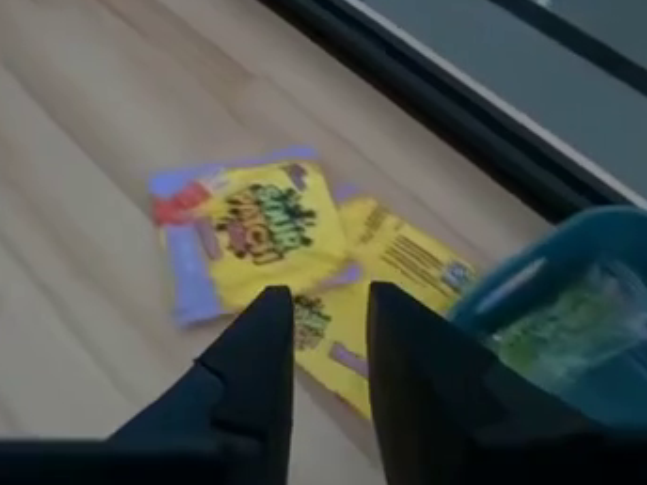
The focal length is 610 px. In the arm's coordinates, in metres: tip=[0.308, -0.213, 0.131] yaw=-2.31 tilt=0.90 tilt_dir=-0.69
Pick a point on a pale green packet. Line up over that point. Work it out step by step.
Pale green packet: pixel (582, 320)
Where the gripper would land: (306, 446)
Offset right in the image ~ 0.093 m
Offset up in the image ~ 0.032 m
Image right, in the arm's axes = (cos(yaw), sin(yaw)) = (cos(-2.31), sin(-2.31)) = (-0.674, -0.739)
Image up, in the arm's axes = (-sin(yaw), cos(yaw)) = (0.739, -0.674)
Move = offset right * image right + offset up * image up = 0.093 * (-0.674, -0.739) + 0.032 * (0.739, -0.674) = (-0.039, -0.090) m
New position = tip + move = (0.308, -0.213) + (-0.039, -0.090) = (0.269, -0.303) m
Length of the move = sqrt((-0.039)**2 + (-0.090)**2) = 0.098 m
Lined up before moving (within 0.02 m)? 0.098 >= 0.02, so no
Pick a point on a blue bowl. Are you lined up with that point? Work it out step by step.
Blue bowl: pixel (627, 269)
Where the gripper would land: (306, 446)
Offset right in the image ~ 0.112 m
Offset up in the image ~ 0.049 m
Image right, in the arm's axes = (cos(yaw), sin(yaw)) = (cos(-2.31), sin(-2.31)) = (-0.674, -0.739)
Image up, in the arm's axes = (-sin(yaw), cos(yaw)) = (0.739, -0.674)
Move = offset right * image right + offset up * image up = 0.112 * (-0.674, -0.739) + 0.049 * (0.739, -0.674) = (-0.039, -0.116) m
New position = tip + move = (0.308, -0.213) + (-0.039, -0.116) = (0.269, -0.329) m
Length of the move = sqrt((-0.039)**2 + (-0.116)**2) = 0.122 m
Lined up (within 0.02 m)? 0.122 >= 0.02, so no
